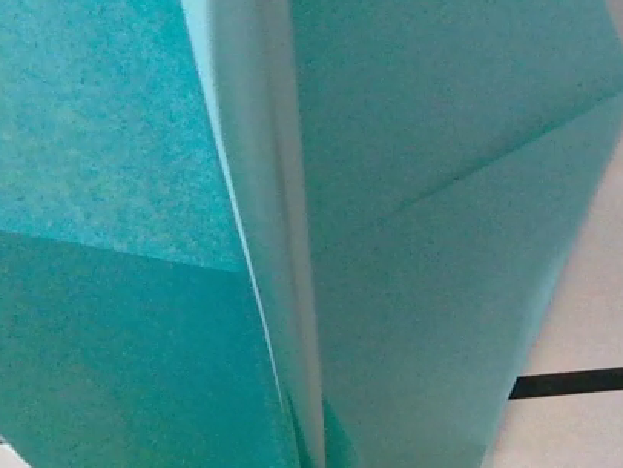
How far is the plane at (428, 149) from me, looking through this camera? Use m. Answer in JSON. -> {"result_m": 0.089}
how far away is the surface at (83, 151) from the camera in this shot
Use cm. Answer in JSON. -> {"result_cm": 8.9}
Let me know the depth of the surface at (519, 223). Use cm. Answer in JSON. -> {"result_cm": 9.0}
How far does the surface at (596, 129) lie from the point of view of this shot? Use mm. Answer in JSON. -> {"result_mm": 90}
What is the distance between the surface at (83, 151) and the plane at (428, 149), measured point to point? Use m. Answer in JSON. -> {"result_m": 0.050}
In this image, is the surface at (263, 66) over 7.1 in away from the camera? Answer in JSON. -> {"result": false}
